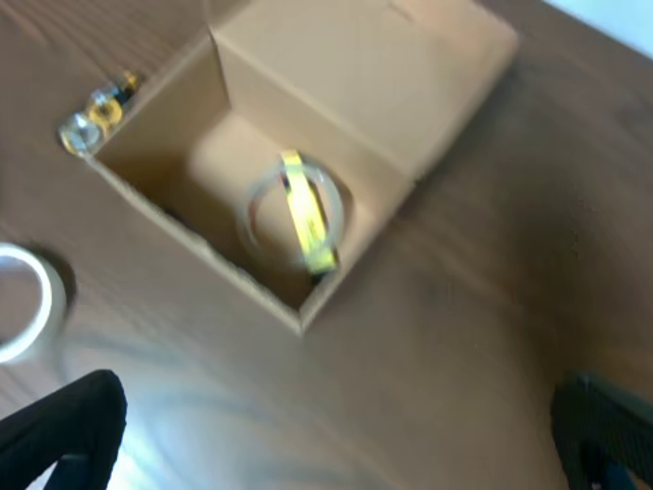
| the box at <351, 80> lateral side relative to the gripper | right |
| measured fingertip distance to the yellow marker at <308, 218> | 30.5 cm |
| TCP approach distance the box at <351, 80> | 29.2 cm |
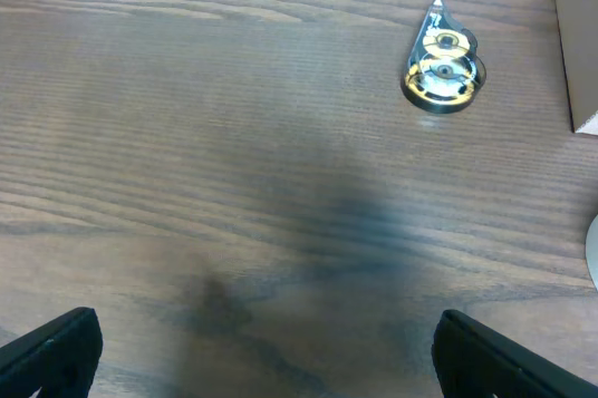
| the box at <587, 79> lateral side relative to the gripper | right |
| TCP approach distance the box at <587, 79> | 14.5 cm |
